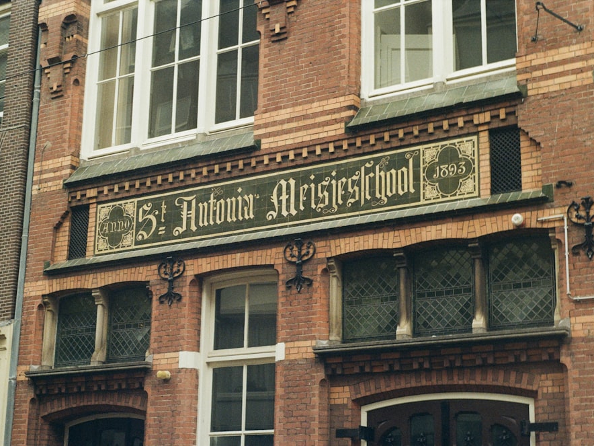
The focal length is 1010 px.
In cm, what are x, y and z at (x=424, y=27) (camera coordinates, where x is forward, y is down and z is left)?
(1269, -245, -160)

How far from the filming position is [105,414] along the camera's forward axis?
14.3 m

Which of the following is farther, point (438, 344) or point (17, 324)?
point (17, 324)

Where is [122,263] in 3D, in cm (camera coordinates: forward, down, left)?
(1419, 57, 245)

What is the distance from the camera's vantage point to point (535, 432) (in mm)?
10569

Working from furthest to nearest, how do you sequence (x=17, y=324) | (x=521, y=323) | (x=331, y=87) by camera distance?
(x=17, y=324), (x=331, y=87), (x=521, y=323)

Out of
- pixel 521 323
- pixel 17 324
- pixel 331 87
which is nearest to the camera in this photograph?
pixel 521 323

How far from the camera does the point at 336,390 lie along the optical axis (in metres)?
12.0

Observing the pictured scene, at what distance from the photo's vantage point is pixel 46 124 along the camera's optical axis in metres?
15.9

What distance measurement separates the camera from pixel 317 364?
39.6ft

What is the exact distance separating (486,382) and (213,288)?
4.32 metres

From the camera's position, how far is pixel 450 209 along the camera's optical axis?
37.2 ft

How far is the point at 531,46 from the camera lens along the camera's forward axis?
37.4 feet

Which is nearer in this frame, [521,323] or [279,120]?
[521,323]

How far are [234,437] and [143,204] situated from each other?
11.8 ft

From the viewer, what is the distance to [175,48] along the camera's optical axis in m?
15.0

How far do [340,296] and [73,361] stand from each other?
462cm

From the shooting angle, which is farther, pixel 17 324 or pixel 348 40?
pixel 17 324

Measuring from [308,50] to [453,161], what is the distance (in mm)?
2755

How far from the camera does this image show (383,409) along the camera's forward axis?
38.4 feet

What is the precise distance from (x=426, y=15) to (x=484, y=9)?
2.65 feet

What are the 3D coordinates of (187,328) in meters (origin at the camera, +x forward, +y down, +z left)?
(13.36, 1.39, 1.44)

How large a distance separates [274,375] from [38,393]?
13.2 feet
